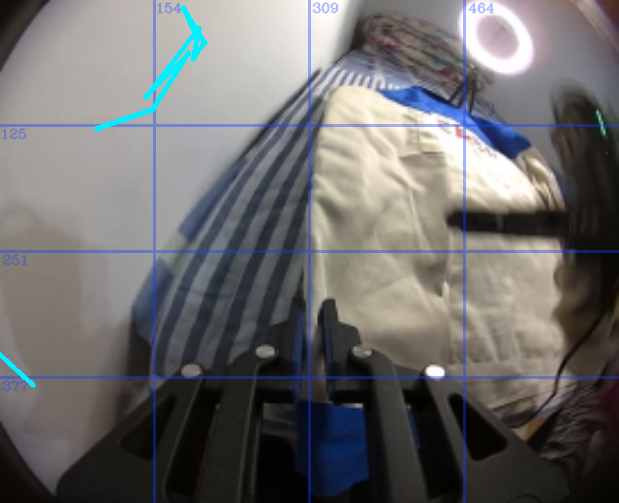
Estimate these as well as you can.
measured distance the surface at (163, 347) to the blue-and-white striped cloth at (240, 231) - 0.11 m
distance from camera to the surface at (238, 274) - 0.18 m
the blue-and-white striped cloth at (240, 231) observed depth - 0.20 m
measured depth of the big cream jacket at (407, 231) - 0.22 m
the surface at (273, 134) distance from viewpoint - 0.28 m
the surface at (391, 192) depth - 0.24 m
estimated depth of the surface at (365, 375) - 0.07 m
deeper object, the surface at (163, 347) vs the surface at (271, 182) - The surface at (271, 182)
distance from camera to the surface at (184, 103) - 0.13 m
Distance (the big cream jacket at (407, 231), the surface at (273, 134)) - 0.20 m
